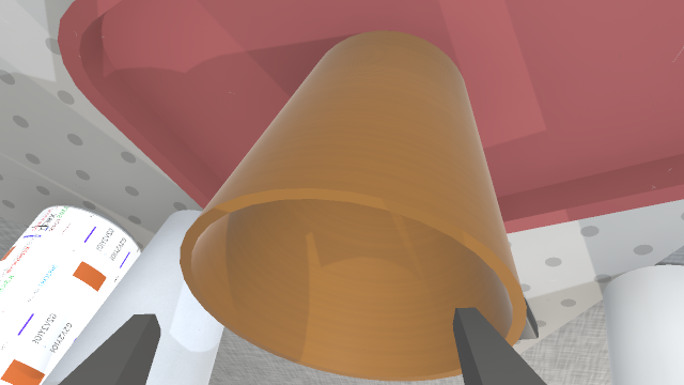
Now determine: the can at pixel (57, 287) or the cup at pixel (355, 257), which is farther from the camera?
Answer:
can
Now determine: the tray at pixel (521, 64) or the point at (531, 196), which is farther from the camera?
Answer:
point at (531, 196)
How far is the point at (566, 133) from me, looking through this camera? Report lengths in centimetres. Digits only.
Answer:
17.4
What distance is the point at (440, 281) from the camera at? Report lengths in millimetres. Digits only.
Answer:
153
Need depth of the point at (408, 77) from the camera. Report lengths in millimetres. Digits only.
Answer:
130
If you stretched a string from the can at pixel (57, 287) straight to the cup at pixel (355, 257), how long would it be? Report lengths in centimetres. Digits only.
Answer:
17.1
